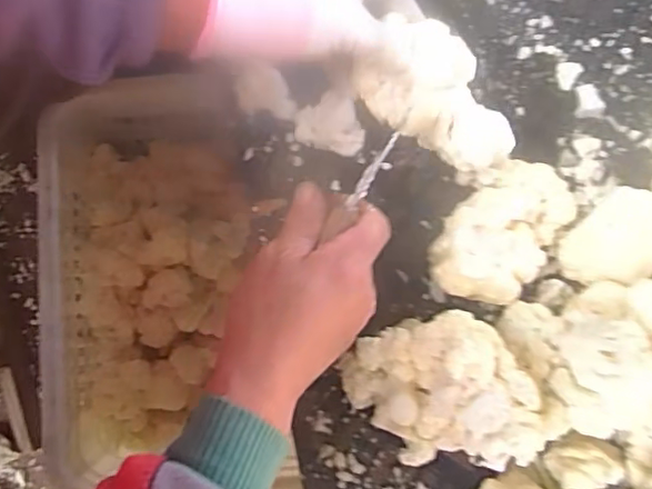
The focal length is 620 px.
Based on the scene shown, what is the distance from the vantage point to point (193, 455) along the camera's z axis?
294 millimetres

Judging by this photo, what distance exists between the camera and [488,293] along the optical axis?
414 mm

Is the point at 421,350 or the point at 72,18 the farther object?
the point at 421,350

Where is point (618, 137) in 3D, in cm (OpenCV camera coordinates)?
(21.1, -8.1, 48.6)

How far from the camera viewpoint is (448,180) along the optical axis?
0.470m

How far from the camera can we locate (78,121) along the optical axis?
1.871 feet

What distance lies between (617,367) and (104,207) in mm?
461

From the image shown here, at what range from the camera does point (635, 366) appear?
1.209ft

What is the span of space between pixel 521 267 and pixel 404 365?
99 mm

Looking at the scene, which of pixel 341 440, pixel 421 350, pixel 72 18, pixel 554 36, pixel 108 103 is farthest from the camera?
pixel 108 103

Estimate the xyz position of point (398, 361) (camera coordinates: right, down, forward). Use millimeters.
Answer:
(42, 70, 397)

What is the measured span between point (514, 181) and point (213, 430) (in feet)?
0.841

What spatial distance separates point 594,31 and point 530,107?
0.081m

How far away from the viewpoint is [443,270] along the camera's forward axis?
0.413 m

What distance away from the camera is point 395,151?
471 mm

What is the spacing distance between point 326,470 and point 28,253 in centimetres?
53.6

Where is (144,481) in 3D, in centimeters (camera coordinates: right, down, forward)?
(-8.4, 10.8, 28.9)

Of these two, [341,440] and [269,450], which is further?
[341,440]

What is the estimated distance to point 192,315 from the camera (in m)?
0.606

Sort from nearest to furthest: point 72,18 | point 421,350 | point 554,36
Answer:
point 72,18 → point 421,350 → point 554,36

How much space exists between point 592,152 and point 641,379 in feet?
0.592

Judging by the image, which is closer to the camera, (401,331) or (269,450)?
(269,450)

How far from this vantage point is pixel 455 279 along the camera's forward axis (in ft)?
1.345
